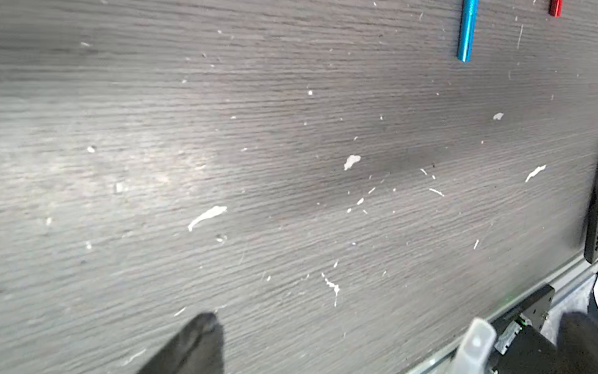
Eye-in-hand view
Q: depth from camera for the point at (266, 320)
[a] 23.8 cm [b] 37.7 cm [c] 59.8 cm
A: [a] 23.8 cm
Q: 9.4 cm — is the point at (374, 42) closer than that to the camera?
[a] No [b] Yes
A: [a] No
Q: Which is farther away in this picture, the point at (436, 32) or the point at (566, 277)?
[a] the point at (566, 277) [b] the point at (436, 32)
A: [a] the point at (566, 277)
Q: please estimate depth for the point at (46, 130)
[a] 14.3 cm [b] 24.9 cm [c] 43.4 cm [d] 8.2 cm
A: [a] 14.3 cm
